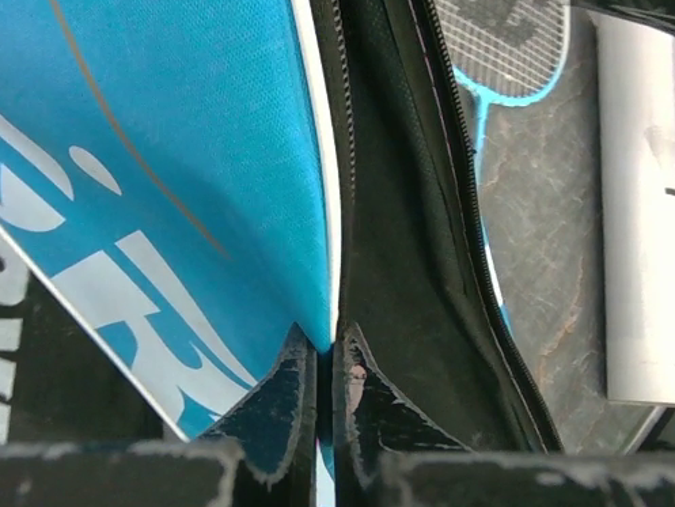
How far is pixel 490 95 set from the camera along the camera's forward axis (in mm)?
528

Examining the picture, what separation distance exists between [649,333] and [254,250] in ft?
1.51

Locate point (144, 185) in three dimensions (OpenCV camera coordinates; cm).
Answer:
(-4.7, -1.7, 14.4)

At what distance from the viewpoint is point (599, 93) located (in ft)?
1.93

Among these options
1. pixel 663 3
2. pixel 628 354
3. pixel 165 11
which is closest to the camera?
pixel 165 11

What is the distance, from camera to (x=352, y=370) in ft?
0.35

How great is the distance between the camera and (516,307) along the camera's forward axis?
1.637ft

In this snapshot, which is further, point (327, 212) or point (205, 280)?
point (205, 280)

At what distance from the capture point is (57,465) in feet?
0.11

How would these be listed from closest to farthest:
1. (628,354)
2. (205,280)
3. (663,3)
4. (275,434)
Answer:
(275,434) < (205,280) < (663,3) < (628,354)

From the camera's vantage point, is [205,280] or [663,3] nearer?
[205,280]

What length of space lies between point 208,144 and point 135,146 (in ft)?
0.09

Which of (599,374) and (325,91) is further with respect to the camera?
(599,374)

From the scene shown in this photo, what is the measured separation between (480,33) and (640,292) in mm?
270

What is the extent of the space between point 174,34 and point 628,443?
21.72 inches

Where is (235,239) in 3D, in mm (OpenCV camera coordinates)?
(-23, -3, 132)

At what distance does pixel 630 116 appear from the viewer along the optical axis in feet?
1.79

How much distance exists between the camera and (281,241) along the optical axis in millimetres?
120

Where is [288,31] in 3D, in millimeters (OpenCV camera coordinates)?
(-8, -35, 94)

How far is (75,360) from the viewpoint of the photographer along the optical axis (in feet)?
1.09

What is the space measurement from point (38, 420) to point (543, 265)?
409 millimetres

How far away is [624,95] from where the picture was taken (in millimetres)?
553

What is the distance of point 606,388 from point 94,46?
20.60 inches
